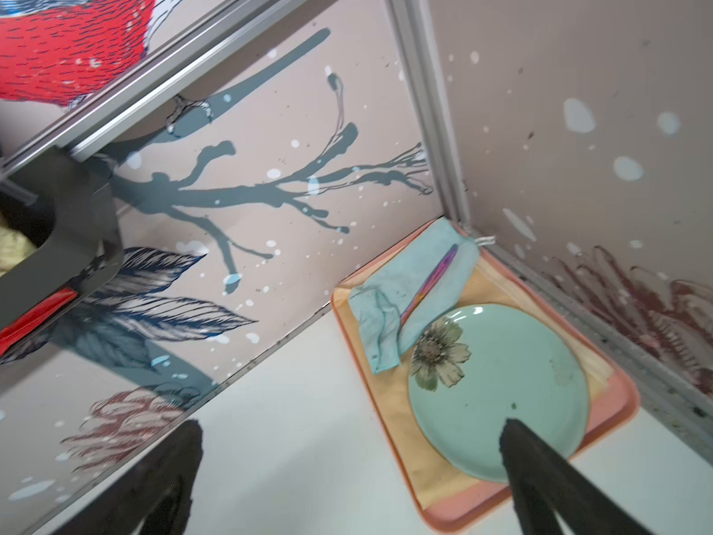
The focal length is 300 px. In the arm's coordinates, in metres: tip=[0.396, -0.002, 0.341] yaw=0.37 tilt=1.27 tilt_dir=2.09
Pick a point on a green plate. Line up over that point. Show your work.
Green plate: pixel (495, 369)
Going straight down, the gripper lands at: (483, 534)
Error right in the image ≈ 0.059 m
Error up in the image ≈ 0.148 m
Image right, in the arm's axes = (cos(yaw), sin(yaw)) = (cos(0.37), sin(0.37)) = (0.932, 0.362)
Image up, in the arm's axes = (-sin(yaw), cos(yaw)) = (-0.362, 0.932)
Move = error right × image right + error up × image up = 0.059 × (0.932, 0.362) + 0.148 × (-0.362, 0.932) = (0.001, 0.159) m
New position = tip + move = (0.396, -0.002) + (0.001, 0.159) = (0.397, 0.157) m
Length of the move = √(0.001² + 0.159²) = 0.159 m
Lined up to begin with (within 0.02 m)? 0.159 ≥ 0.02, so no
